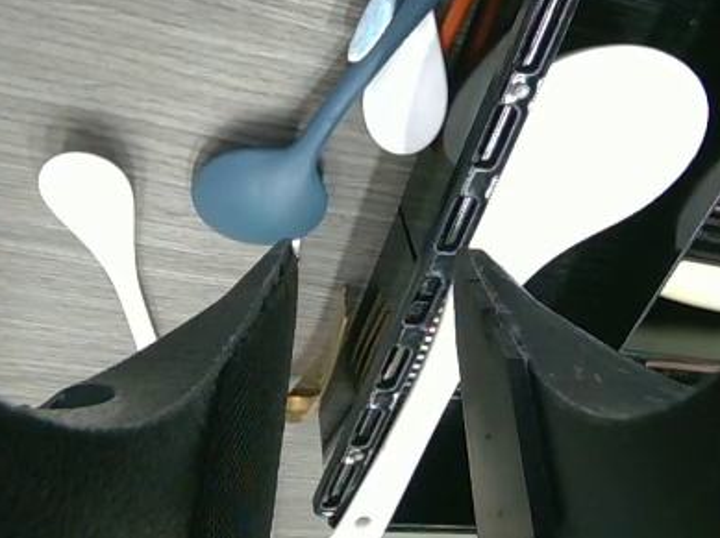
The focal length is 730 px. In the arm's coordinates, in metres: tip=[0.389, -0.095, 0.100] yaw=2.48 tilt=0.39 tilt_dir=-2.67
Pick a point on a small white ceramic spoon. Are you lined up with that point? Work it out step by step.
Small white ceramic spoon: pixel (86, 189)
Spot straight below the gripper: (338, 105)
Offset right in the image ≈ -0.075 m
Offset up in the image ≈ -0.022 m
Image right, in the arm's axes = (cos(yaw), sin(yaw)) = (cos(2.48), sin(2.48)) = (-0.789, 0.614)
Image up, in the arm's axes = (-sin(yaw), cos(yaw)) = (-0.614, -0.789)
Move = offset right × image right + offset up × image up = -0.075 × (-0.789, 0.614) + (-0.022) × (-0.614, -0.789) = (0.073, -0.029) m
New position = tip + move = (0.389, -0.095) + (0.073, -0.029) = (0.462, -0.124) m
Length of the move = √(0.073² + (-0.029)²) = 0.079 m
Lined up (within 0.02 m)? 0.079 ≥ 0.02, so no
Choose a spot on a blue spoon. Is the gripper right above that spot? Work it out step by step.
Blue spoon: pixel (261, 195)
Spot straight below the gripper: (338, 105)
Offset right in the image ≈ -0.024 m
Offset up in the image ≈ -0.028 m
Image right, in the arm's axes = (cos(yaw), sin(yaw)) = (cos(2.48), sin(2.48)) = (-0.789, 0.614)
Image up, in the arm's axes = (-sin(yaw), cos(yaw)) = (-0.614, -0.789)
Move = offset right × image right + offset up × image up = -0.024 × (-0.789, 0.614) + (-0.028) × (-0.614, -0.789) = (0.036, 0.007) m
New position = tip + move = (0.389, -0.095) + (0.036, 0.007) = (0.425, -0.088) m
Length of the move = √(0.036² + 0.007²) = 0.037 m
Lined up (within 0.02 m)? 0.037 ≥ 0.02, so no
